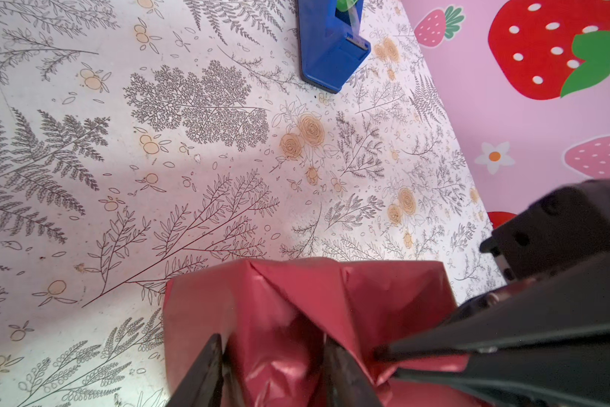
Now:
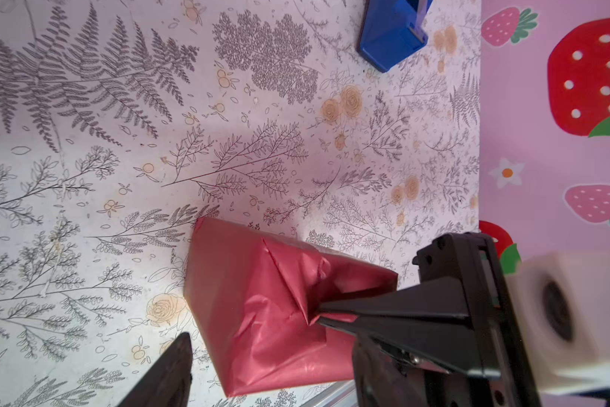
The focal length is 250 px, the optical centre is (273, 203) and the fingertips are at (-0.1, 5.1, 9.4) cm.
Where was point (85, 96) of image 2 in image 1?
out of view
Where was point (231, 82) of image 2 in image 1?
[161, 146]
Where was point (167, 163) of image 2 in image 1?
[86, 271]
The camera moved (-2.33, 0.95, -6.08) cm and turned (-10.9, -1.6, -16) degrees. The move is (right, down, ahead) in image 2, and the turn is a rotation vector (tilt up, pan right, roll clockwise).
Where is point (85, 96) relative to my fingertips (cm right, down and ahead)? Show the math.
In image 1: out of view, so can't triangulate
Estimated depth ≈ 19.8 cm
Right of the camera ≈ -14.9 cm
Down from the camera ≈ -7.9 cm
From the fingertips = (right, down, depth) - fingertips = (-14.9, -7.9, 19.8) - (-0.1, 5.1, 9.4) = (-14.8, -13.0, 10.4) cm
Between the fingers? no
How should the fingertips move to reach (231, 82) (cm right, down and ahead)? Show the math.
In image 1: (161, 146)
Lens distortion: small
With the camera's turn undone = (161, 146) rotated by (10.9, 1.6, 16) degrees = (189, 64)
Disparity in x = 189 - 231 = -42 px
Pixels from centre = 189 - 273 = -84 px
Depth = (focal length · move right - pixels from centre · move ahead) / disparity = (250 · (-2.33) - (-84) · (-6.08)) / (-42) = (-582.5 - 510.72) / (-42) = -1093.22 / (-42) = 26.0 cm
Right of the camera ≈ -4.4 cm
Down from the camera ≈ -11.7 cm
From the fingertips = (right, down, depth) - fingertips = (-4.4, -11.7, 26.0) - (-0.1, 5.1, 9.4) = (-4.3, -16.8, 16.6) cm
Between the fingers? no
